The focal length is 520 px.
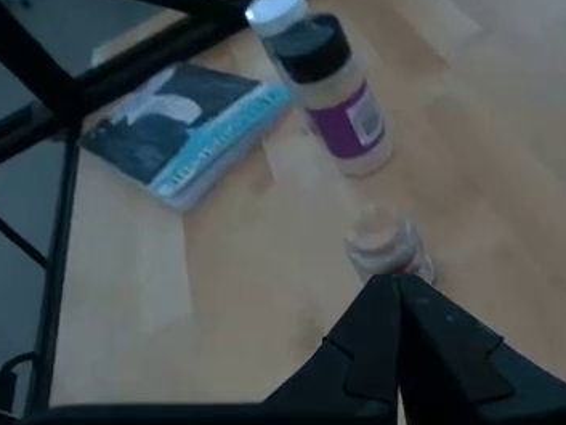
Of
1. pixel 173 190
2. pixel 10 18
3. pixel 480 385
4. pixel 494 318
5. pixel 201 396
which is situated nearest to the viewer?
pixel 480 385

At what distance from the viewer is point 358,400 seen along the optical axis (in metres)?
0.057

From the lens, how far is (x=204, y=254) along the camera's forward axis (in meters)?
0.412

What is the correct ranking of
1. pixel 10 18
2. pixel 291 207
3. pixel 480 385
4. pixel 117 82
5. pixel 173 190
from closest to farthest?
1. pixel 480 385
2. pixel 291 207
3. pixel 173 190
4. pixel 10 18
5. pixel 117 82

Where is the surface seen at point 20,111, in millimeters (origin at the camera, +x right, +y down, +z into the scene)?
(-330, -128, 699)

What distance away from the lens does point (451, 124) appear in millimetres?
377

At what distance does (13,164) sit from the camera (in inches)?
27.93

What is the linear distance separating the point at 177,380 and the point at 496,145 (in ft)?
0.869

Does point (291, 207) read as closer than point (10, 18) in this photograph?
Yes

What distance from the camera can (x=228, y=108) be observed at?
0.516 m

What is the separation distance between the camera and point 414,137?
15.21 inches

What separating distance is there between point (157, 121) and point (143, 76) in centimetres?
11.9

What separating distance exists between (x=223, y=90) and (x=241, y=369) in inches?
12.21

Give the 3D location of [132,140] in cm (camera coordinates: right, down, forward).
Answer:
(-15.2, -7.4, 55.4)

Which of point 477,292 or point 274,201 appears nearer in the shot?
point 477,292

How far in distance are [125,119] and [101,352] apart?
287 mm

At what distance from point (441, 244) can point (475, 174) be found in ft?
0.194

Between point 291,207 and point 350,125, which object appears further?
point 291,207

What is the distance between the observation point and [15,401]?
394 mm

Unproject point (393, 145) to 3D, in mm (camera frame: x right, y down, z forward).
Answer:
(85, -51, 391)

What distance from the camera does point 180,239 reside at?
43.6 centimetres

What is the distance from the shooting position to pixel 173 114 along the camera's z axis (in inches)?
21.84

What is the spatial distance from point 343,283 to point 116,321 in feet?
0.602
